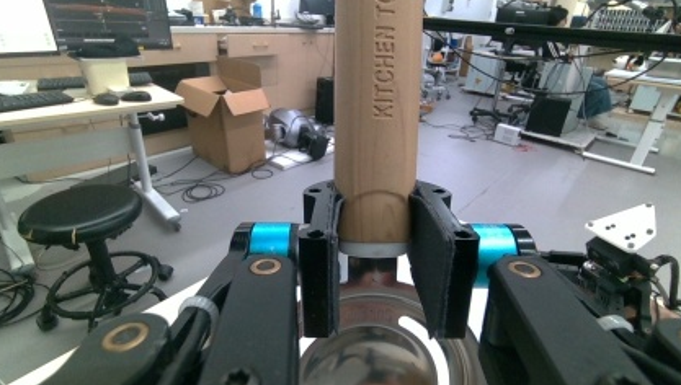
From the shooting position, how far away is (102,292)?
3.863 ft

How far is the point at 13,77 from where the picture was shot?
1.745 meters

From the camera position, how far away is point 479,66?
509.4 cm

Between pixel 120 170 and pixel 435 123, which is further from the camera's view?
pixel 435 123

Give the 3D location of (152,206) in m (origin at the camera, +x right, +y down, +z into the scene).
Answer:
(-0.980, 0.072, 1.841)

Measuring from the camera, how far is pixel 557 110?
3.354 meters

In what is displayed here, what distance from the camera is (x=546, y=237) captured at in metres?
1.973

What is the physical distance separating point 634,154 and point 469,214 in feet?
7.124

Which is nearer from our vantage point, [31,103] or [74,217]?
[74,217]

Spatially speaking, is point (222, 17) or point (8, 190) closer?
point (8, 190)

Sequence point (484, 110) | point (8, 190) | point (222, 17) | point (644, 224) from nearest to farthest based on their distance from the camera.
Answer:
point (644, 224), point (8, 190), point (222, 17), point (484, 110)

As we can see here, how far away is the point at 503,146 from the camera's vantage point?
3396 millimetres

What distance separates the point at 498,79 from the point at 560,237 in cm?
315.4

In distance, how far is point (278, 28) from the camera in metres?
2.973

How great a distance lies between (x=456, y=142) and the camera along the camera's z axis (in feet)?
11.031

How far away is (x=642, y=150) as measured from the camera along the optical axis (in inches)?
122.63

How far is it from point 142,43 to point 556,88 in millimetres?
3536

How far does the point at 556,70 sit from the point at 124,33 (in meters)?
3.572

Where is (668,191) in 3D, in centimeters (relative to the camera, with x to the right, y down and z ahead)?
(251.2, -0.7, 269.6)

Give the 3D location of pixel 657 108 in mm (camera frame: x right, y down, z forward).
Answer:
(2680, -712, 2984)

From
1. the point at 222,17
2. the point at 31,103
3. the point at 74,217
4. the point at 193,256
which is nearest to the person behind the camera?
the point at 74,217

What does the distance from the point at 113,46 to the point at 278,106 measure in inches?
70.25

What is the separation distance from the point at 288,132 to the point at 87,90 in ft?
4.554
